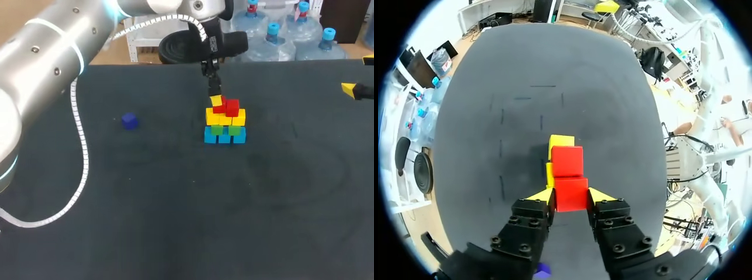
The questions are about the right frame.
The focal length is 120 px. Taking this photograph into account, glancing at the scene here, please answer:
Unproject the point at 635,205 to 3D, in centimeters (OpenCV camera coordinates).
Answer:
(17.1, 16.3, 25.8)

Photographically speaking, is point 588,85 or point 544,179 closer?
point 544,179

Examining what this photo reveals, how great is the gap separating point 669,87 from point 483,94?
260.0 cm

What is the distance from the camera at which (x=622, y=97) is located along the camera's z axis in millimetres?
312

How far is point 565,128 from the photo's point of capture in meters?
0.25

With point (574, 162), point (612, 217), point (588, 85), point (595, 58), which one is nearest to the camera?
point (612, 217)

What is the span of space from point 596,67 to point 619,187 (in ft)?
1.11

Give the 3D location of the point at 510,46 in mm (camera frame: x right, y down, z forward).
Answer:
(-188, -300, 262)

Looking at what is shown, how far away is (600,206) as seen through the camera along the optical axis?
0.08 meters

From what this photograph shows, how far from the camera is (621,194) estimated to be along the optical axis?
254mm

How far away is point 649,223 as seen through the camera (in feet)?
0.85

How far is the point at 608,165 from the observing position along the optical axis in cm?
25.9

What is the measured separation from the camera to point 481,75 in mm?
225

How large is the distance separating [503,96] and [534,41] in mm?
237

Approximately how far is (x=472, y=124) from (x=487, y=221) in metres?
0.21

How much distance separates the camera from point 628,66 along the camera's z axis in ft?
1.19

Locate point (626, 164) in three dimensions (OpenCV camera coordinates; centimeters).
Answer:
(13.3, 5.2, 27.2)

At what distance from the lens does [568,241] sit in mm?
204

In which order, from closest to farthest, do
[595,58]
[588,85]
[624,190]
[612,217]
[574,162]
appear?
[612,217]
[574,162]
[624,190]
[588,85]
[595,58]

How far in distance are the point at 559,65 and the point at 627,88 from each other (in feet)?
0.71

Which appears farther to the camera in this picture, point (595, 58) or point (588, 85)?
point (595, 58)

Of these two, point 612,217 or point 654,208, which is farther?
point 654,208

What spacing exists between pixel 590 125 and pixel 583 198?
0.19 m
